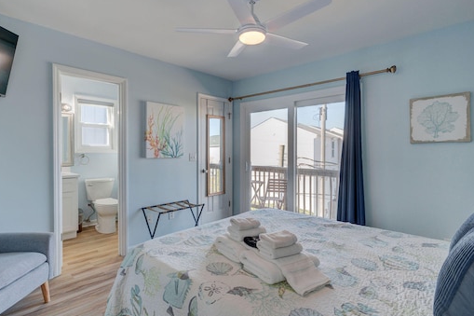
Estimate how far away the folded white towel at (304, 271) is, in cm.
124.7
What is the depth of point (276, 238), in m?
1.37
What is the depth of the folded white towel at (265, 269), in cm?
129.1
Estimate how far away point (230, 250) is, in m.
1.54
